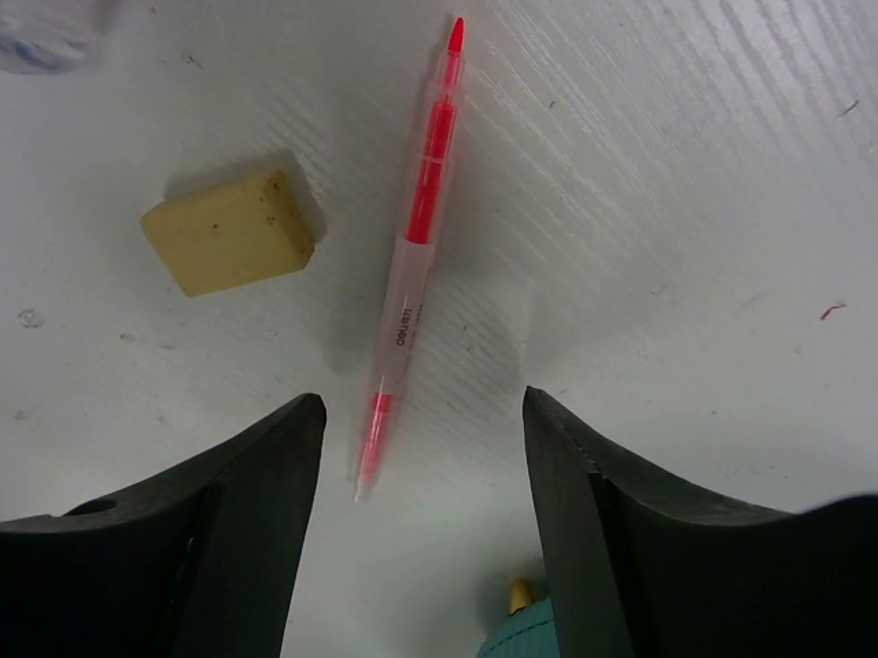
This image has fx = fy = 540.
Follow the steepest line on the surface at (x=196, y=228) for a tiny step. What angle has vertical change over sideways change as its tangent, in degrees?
Approximately 7°.
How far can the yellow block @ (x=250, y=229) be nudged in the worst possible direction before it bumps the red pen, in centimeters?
Approximately 1.9 centimeters.
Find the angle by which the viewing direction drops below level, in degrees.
Approximately 54°.
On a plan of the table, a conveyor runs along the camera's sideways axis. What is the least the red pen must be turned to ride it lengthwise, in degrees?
Approximately 78°.
